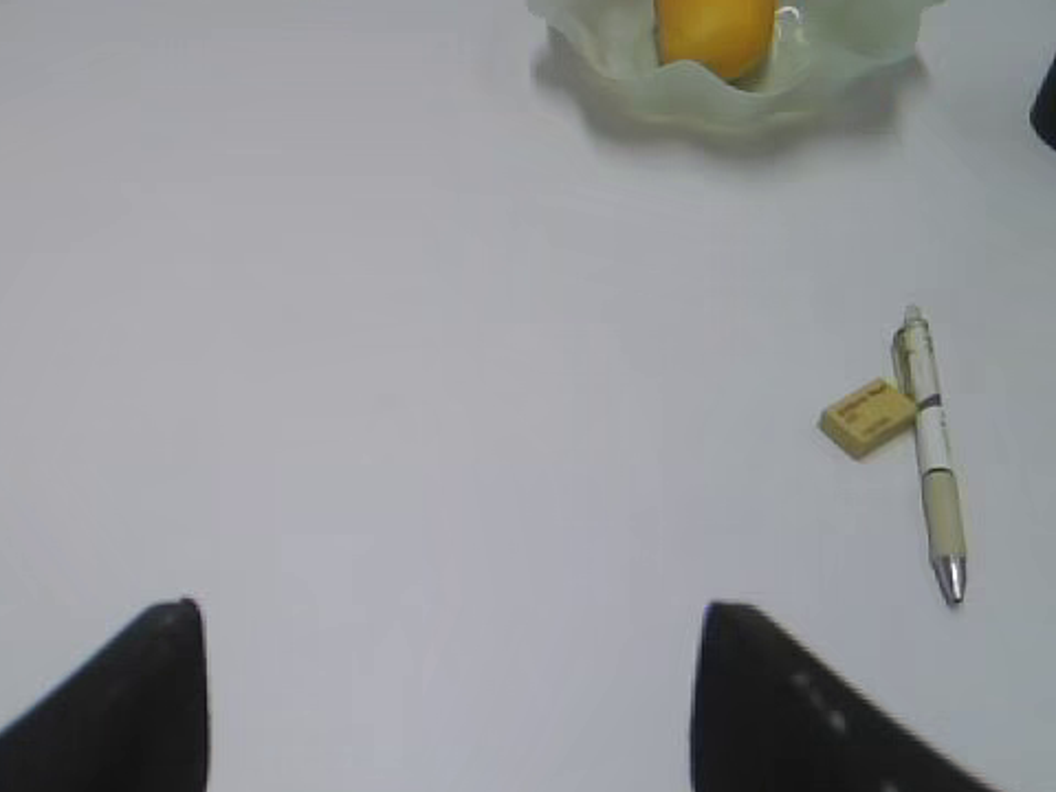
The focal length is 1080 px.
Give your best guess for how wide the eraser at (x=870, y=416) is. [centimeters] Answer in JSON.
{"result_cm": 2.3}
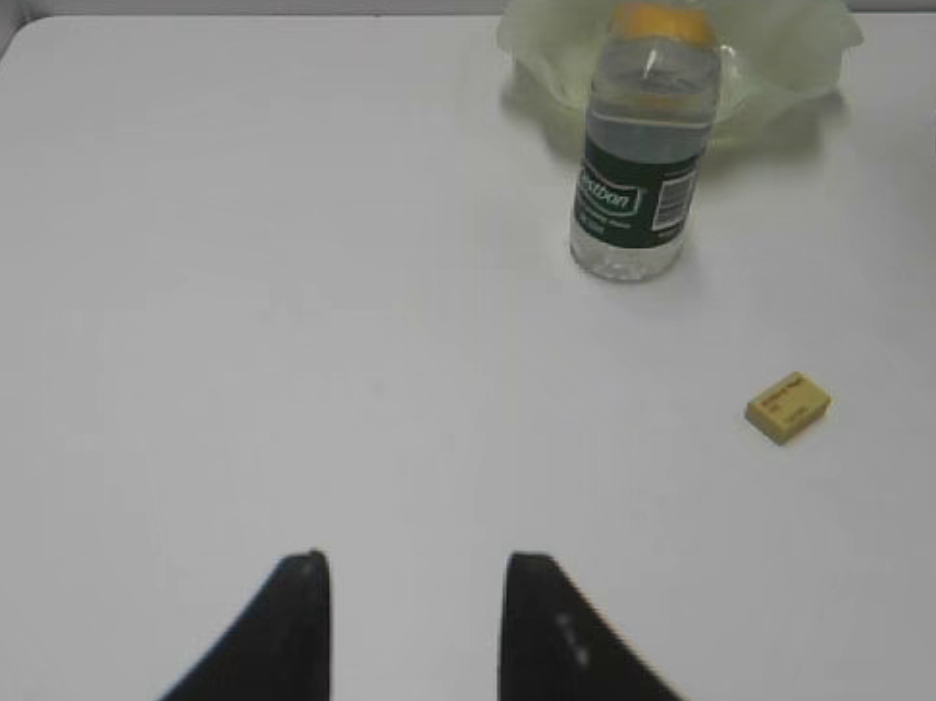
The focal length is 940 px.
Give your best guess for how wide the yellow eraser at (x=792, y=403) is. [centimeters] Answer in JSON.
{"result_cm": 2.2}
